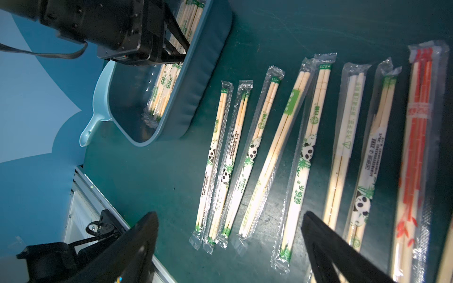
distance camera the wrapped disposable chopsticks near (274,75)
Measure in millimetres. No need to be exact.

198 mm.

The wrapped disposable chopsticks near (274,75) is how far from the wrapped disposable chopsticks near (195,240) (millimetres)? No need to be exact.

247 mm.

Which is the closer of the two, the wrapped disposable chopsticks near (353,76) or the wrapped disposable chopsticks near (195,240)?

The wrapped disposable chopsticks near (353,76).

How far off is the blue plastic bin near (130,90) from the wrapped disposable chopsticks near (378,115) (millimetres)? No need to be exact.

372 mm.

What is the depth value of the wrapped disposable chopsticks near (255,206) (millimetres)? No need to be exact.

198 mm.

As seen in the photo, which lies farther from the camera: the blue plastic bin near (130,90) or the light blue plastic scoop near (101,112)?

The light blue plastic scoop.

